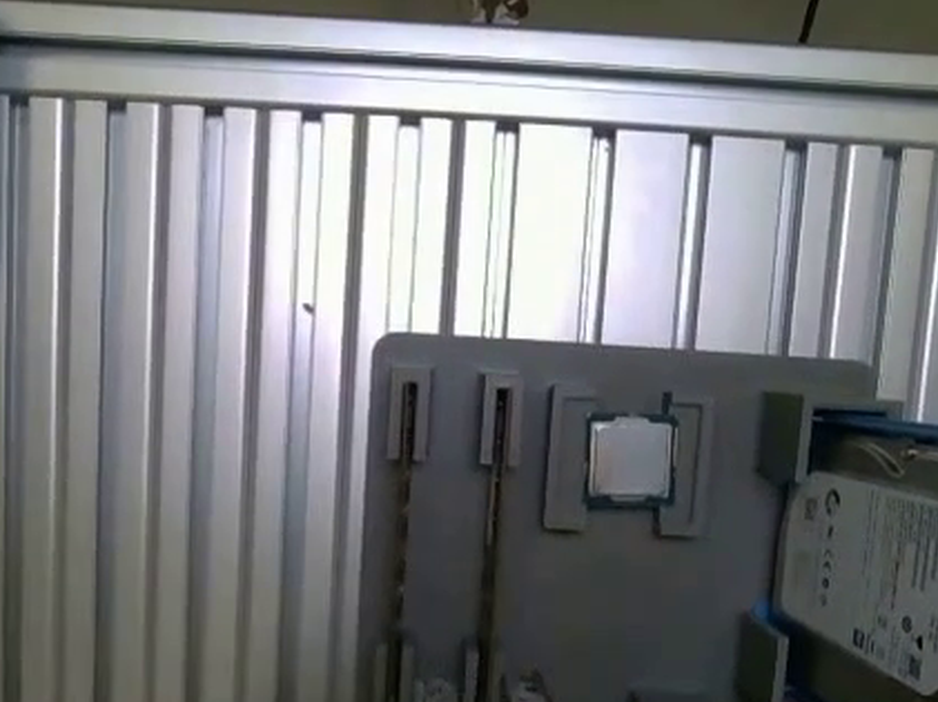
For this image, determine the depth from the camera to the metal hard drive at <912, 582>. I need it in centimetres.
approximately 26.8 cm
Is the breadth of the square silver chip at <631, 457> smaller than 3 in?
yes
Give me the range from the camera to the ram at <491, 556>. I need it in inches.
approximately 14.3 in
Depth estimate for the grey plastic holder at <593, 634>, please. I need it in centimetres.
approximately 36.8 cm
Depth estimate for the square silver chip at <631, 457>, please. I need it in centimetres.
approximately 34.9 cm
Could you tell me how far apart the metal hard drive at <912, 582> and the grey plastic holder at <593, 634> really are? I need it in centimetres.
approximately 13.2 cm
